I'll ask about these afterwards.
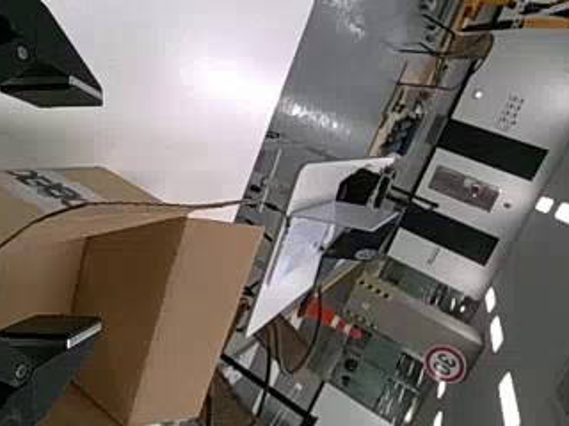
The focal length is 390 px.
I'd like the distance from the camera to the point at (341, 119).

Roughly 11.0 feet

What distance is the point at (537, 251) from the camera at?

Roughly 21.6 feet

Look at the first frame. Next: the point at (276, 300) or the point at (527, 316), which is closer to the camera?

The point at (276, 300)

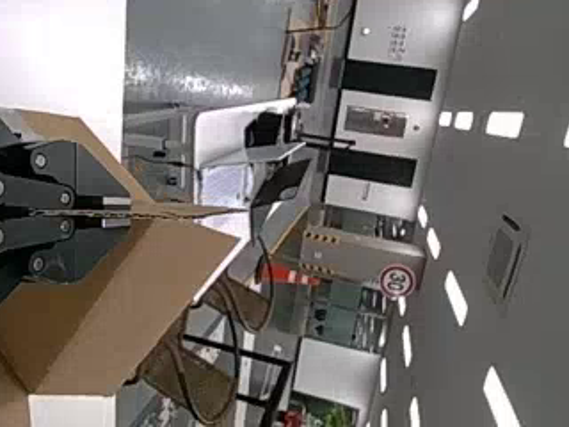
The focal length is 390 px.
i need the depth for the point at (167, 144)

Roughly 3.9 feet

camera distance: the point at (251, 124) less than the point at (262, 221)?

Yes

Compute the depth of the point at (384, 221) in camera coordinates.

Roughly 33.8 feet

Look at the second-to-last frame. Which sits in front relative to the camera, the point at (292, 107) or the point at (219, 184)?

The point at (219, 184)

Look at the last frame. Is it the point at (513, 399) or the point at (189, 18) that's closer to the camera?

The point at (189, 18)

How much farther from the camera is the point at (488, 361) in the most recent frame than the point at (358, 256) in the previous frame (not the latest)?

7.4 feet

